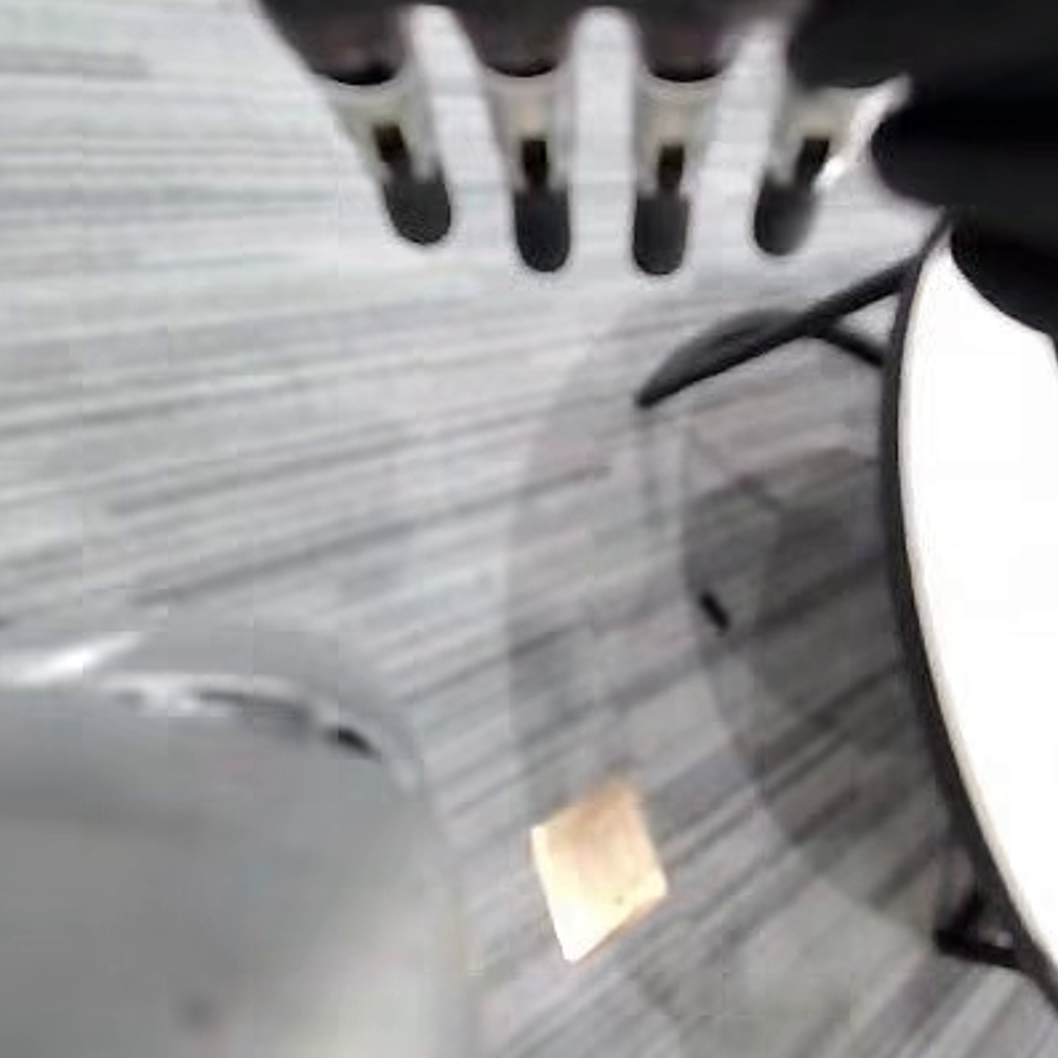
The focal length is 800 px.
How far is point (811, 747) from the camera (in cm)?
82.2
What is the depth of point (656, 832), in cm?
68.9
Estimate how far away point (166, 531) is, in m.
0.527
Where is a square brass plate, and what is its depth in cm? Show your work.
Position in the image: (598, 864)
Edge pixels: (577, 802), (618, 929)
Span in pixels = √((618 - 577)² + (929 - 802)²) = 133 px
Actual span ≈ 10.4 cm
Depth = focal length × actual span / span in pixels = 800 × 10.4 / 133 = 62.6 cm
